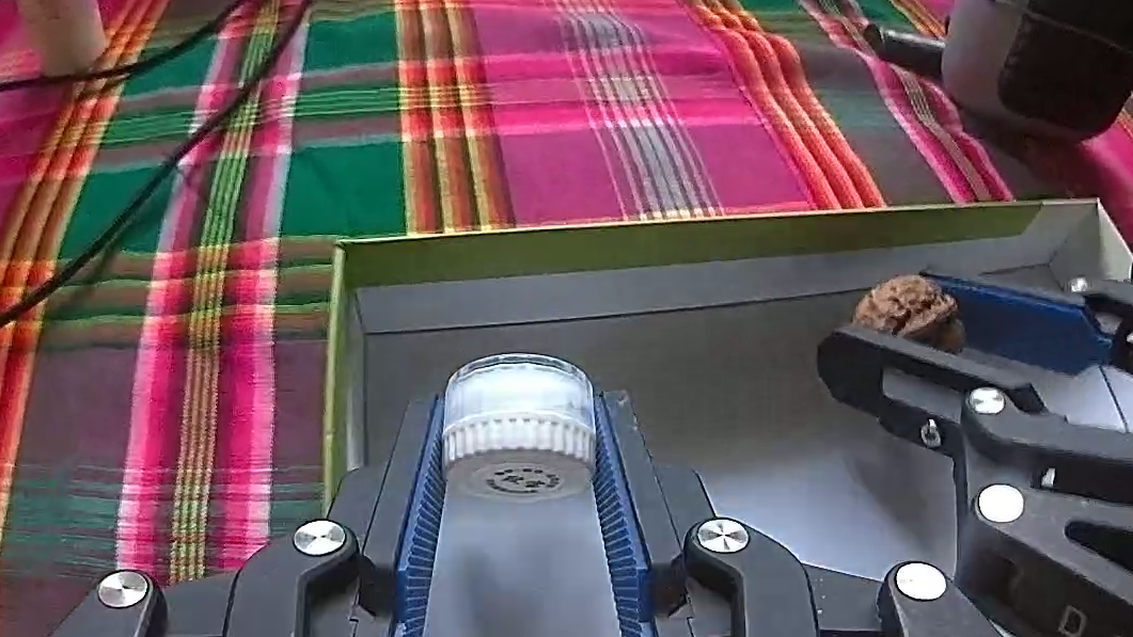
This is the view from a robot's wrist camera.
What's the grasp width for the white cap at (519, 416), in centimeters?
Roughly 2.5 centimeters
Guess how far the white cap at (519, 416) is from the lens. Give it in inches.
Roughly 4.1 inches
